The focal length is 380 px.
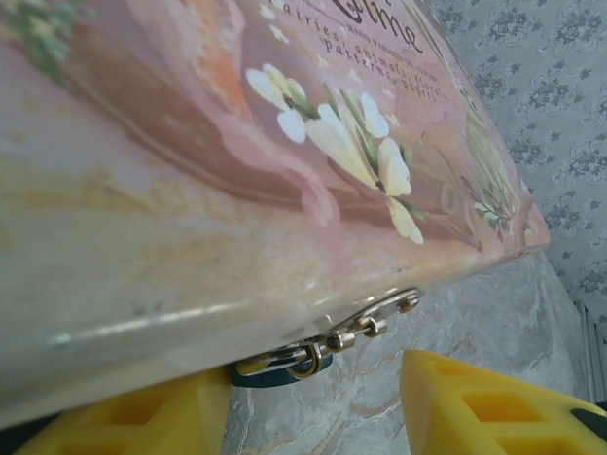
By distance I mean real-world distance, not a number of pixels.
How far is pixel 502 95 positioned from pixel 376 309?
1.959 ft

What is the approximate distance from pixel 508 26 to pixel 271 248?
0.627m

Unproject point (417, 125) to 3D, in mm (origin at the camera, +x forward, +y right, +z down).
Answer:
(91, 27, -24)

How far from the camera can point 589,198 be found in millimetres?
530

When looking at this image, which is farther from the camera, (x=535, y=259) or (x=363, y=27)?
(x=535, y=259)

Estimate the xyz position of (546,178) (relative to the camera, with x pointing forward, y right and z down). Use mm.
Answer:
(552, 353, -72)

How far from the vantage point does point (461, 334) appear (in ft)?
0.823

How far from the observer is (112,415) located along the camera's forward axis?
0.215 ft

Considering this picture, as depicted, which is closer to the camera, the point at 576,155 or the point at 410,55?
the point at 410,55

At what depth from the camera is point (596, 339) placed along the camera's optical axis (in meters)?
0.528

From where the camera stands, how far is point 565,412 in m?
0.063

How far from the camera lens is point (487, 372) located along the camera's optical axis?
7.7cm

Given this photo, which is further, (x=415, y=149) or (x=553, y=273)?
(x=553, y=273)

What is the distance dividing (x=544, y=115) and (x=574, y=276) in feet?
0.799

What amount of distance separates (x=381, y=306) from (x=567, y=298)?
567 millimetres

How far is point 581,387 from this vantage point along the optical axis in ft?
1.273

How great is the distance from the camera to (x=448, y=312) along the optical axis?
9.87 inches
